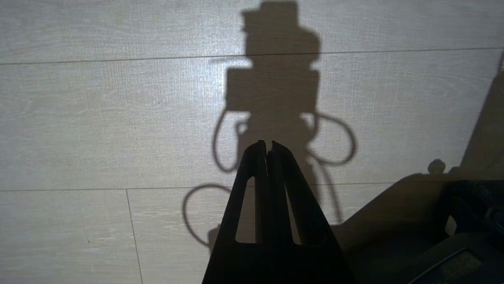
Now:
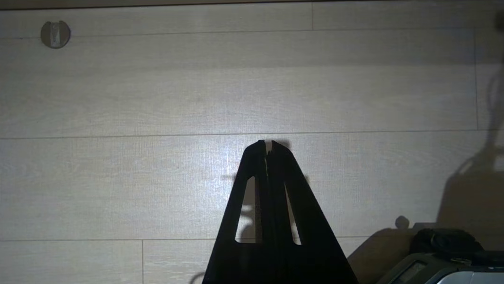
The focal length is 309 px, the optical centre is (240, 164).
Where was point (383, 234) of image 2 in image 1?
[411, 180]
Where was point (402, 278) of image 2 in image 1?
[443, 269]
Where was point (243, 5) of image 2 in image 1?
out of view
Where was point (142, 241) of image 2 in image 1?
[126, 190]
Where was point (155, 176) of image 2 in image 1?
[131, 114]
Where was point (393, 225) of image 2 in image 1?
[425, 170]
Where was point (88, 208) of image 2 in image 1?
[55, 154]
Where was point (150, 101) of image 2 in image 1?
[109, 8]
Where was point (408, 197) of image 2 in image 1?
[450, 137]
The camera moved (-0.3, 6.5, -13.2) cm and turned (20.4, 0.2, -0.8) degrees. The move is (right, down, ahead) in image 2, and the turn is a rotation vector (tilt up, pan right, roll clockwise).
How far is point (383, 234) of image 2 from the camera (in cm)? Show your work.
Same point in image 1: (411, 180)
Lens distortion: small
With the camera's turn undone = (411, 180) rotated by (-20.4, -0.2, 0.8) degrees = (424, 300)
Disparity in y = 300 − 234 = 66 px
Pixels from centre = 300 − 164 = 136 px
Depth = (focal length × move down − pixels from centre × move ahead) / disparity = (309 × 6.5 − 136 × (-13.2)) / 66 = (2008.5 − (-1795.2)) / 66 = 3803.7 / 66 = 57.6 cm
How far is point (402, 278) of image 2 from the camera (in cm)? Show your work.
Same point in image 1: (443, 269)
Lens distortion: small
With the camera's turn undone = (443, 269) rotated by (-20.4, -0.2, 0.8) degrees = (484, 419)
Disparity in y = 419 − 278 = 141 px
Pixels from centre = 419 − 164 = 255 px
Depth = (focal length × move down − pixels from centre × move ahead) / disparity = (309 × 6.5 − 255 × (-13.2)) / 141 = (2008.5 − (-3366)) / 141 = 5374.5 / 141 = 38.1 cm
